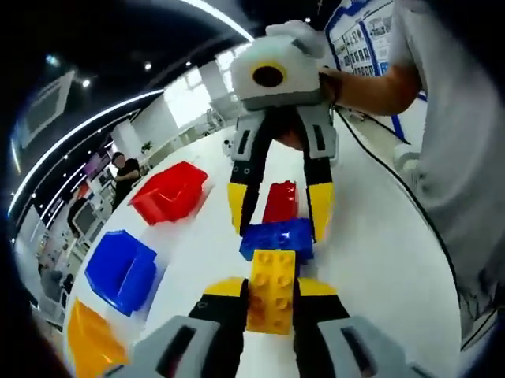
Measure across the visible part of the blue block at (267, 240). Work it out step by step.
True size ≈ 6.2 cm
Edge pixels: (242, 240), (312, 240)
Apparent size = 312 − 242 = 70 px
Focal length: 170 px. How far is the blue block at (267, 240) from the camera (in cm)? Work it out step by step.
Depth = focal length × true size / apparent size = 170 × 6.2 / 70 = 15.1 cm
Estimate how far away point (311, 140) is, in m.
0.133
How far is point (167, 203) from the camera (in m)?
0.270
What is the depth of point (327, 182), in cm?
12.5
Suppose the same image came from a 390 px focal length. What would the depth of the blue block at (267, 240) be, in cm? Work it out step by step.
Depth = focal length × true size / apparent size = 390 × 6.2 / 70 = 34.5 cm
